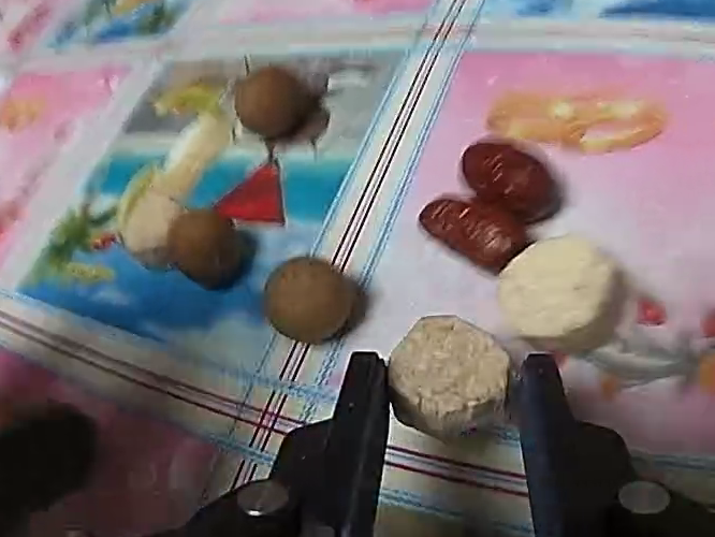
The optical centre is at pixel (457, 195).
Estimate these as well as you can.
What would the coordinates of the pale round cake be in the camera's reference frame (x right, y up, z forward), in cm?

(0.0, -3.2, 10.9)

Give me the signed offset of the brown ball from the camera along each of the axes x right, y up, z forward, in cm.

(-3.4, -2.3, 15.4)

